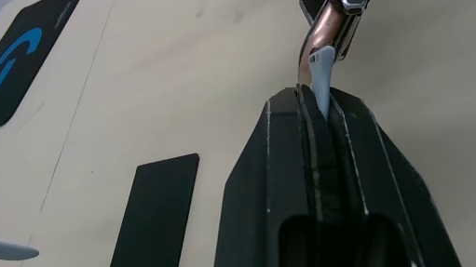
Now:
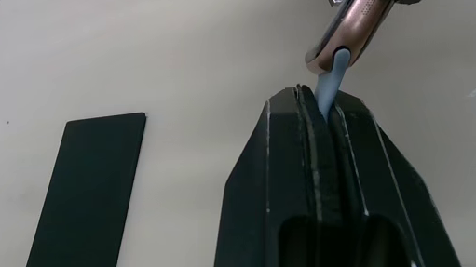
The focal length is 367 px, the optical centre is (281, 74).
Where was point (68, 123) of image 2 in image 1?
[138, 166]
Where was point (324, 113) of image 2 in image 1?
on the gripper
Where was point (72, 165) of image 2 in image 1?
[140, 201]
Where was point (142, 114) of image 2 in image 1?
[196, 155]
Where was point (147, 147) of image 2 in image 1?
[199, 181]
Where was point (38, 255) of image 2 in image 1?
out of view
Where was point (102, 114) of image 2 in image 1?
[163, 159]
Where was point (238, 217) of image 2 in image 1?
on the gripper
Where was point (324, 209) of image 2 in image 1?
on the gripper
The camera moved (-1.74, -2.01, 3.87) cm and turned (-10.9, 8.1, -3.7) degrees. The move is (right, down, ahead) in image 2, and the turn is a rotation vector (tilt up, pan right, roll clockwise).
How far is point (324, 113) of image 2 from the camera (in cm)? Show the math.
In image 1: it moves with the camera, so can't triangulate
Estimated depth ≈ 8.0 cm
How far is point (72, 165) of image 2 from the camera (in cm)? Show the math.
In image 1: (140, 201)
Lens distortion: small
Without the rotation = (140, 201) rotated by (10.9, -8.1, 3.7) degrees = (79, 122)
Shift in y = 122 − 165 = -43 px
Pixels from centre = 122 − 74 = 48 px
Depth = (focal length × move down − pixels from centre × move ahead) / shift = (367 × (-2.01) − 48 × 3.87) / (-43) = (-737.67 − 185.76) / (-43) = -923.43 / (-43) = 21.5 cm
